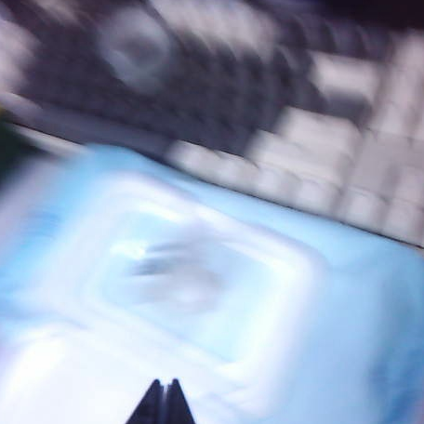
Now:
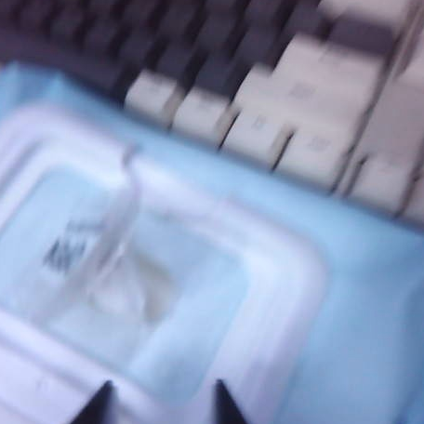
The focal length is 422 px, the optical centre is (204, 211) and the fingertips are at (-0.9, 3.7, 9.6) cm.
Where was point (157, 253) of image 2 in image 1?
[208, 266]
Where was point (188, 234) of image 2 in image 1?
[230, 250]
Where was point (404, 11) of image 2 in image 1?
[373, 87]
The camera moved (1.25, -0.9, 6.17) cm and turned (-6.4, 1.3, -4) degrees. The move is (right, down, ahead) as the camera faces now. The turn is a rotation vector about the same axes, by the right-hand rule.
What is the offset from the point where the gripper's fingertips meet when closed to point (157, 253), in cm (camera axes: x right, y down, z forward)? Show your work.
Same point in image 1: (208, 266)
Lens distortion: small
Without the rotation = (208, 266) rotated by (6.4, -1.3, 4) degrees = (196, 218)
Parallax in x = 196 - 157 = 39 px
Pixels from centre = 196 - 204 = -8 px
Depth = (focal length * move right - pixels from centre * move ahead) / parallax = (422 * 1.25 - (-8) * 6.17) / 39 = (527.5 - (-49.36)) / 39 = 576.86 / 39 = 14.8 cm
Right of the camera = (x - centre x) * depth / focal length = (157 - 204) * 14.8 / 422 = -1.6 cm
Down from the camera = (y - centre y) * depth / focal length = (253 - 211) * 14.8 / 422 = 1.5 cm
Offset = (right, down, depth) - fingertips = (-1.6, 1.5, 14.8) - (-0.9, 3.7, 9.6) = (-0.7, -2.2, 5.2) cm
Between the fingers? no
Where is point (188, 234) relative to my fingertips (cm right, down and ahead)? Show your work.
Same point in image 1: (230, 250)
Lens distortion: small
Without the rotation = (230, 250) rotated by (6.4, -1.3, 4) degrees = (219, 204)
Parallax in x = 219 - 188 = 31 px
Pixels from centre = 219 - 204 = 15 px
Depth = (focal length * move right - pixels from centre * move ahead) / parallax = (422 * 1.25 - 15 * 6.17) / 31 = (527.5 - 92.55) / 31 = 434.95 / 31 = 14.0 cm
Right of the camera = (x - centre x) * depth / focal length = (188 - 204) * 14.0 / 422 = -0.5 cm
Down from the camera = (y - centre y) * depth / focal length = (234 - 211) * 14.0 / 422 = 0.8 cm
Offset = (right, down, depth) - fingertips = (-0.5, 0.8, 14.0) - (-0.9, 3.7, 9.6) = (0.4, -2.9, 4.4) cm
Between the fingers? no
